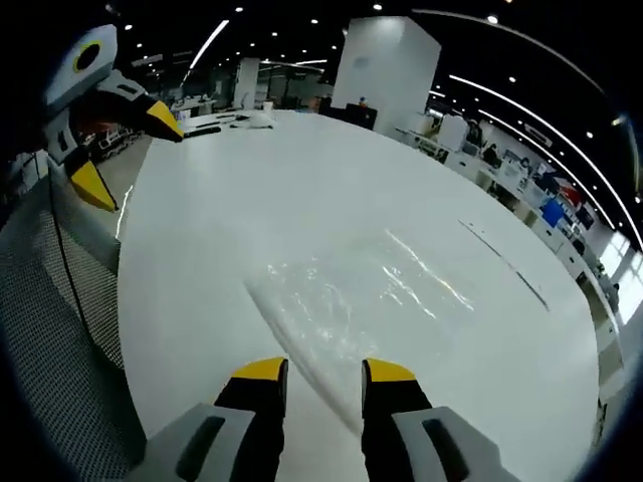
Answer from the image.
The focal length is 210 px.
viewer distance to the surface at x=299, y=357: 152 millimetres
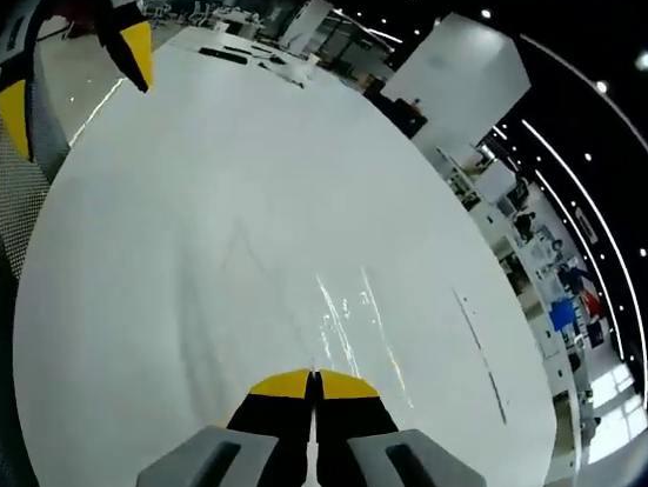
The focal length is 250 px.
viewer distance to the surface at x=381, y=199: 457 millimetres
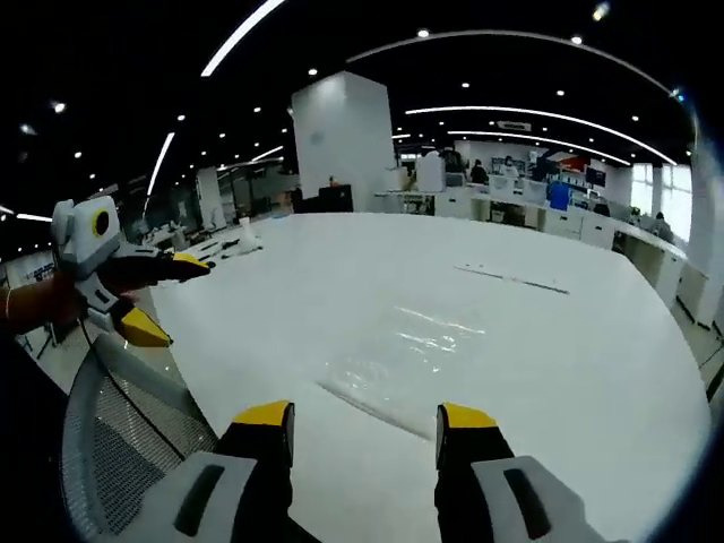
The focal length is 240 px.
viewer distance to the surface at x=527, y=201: 1950 millimetres
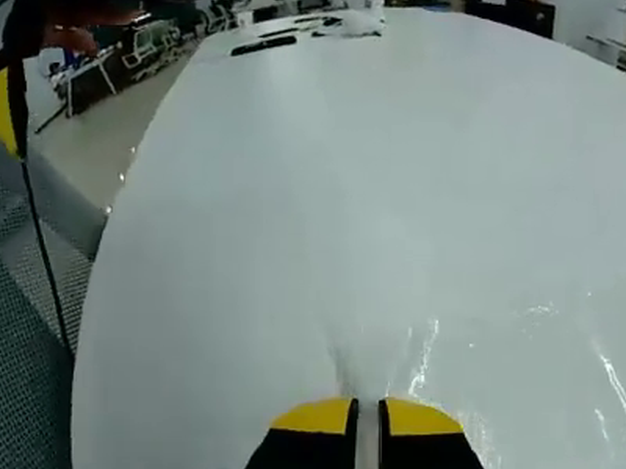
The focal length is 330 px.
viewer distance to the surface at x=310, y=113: 367 millimetres
